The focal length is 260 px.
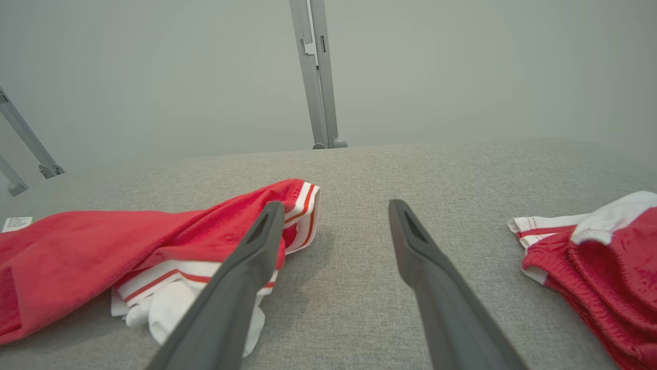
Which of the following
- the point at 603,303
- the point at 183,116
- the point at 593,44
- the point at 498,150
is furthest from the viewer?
the point at 183,116

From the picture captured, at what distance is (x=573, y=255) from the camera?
177 mm

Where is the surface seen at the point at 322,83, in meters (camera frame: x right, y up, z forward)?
(-0.015, 0.256, 0.671)

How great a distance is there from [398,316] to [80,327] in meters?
0.265

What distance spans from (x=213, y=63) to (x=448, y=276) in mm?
747

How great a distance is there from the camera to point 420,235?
0.294ft

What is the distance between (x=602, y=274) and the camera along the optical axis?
0.560 feet

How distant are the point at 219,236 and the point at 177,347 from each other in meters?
0.135

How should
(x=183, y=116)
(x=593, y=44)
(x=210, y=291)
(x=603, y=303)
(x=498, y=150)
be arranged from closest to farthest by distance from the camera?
(x=210, y=291)
(x=603, y=303)
(x=498, y=150)
(x=593, y=44)
(x=183, y=116)

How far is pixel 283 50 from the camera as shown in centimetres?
62.7

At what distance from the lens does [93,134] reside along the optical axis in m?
0.819

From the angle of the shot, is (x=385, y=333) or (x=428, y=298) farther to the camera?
(x=385, y=333)

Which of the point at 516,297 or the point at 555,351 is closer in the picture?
the point at 555,351

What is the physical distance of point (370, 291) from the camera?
0.689 ft

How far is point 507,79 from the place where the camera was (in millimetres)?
611

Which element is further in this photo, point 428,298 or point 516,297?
point 516,297

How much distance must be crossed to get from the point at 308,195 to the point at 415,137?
0.581 m

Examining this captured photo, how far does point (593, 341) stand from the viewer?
163mm

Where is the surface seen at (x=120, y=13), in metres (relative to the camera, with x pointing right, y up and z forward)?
(-0.503, 0.416, 0.613)

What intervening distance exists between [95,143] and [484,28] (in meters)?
1.149

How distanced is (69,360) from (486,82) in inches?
31.99

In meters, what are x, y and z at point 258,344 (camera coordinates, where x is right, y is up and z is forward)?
(-0.051, -0.115, 0.188)

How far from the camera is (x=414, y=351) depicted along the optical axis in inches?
6.82
